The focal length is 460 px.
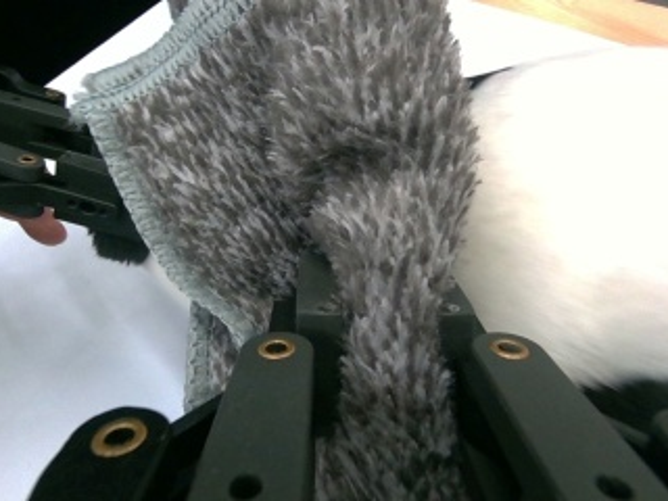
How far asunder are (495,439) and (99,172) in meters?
0.147

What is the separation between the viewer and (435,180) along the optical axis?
80 millimetres

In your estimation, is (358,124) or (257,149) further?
(257,149)

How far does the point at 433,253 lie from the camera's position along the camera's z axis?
0.258ft

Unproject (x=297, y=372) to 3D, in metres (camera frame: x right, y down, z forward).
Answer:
(-0.005, 0.018, 0.066)

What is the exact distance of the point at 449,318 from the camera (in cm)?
7.8

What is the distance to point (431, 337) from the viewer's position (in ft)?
0.251

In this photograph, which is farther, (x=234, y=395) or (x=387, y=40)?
(x=387, y=40)

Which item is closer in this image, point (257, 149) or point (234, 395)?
point (234, 395)

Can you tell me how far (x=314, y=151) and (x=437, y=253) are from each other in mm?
31

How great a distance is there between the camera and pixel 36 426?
0.243m

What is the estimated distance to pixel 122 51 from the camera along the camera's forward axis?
0.407 meters

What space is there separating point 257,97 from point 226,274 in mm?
43

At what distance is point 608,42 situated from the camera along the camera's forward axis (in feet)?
0.960

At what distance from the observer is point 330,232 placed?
0.086 metres

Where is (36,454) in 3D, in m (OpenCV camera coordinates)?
(-0.156, 0.107, 0.235)

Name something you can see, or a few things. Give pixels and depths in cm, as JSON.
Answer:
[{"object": "cloth", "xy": [305, 147], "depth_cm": 8.9}]
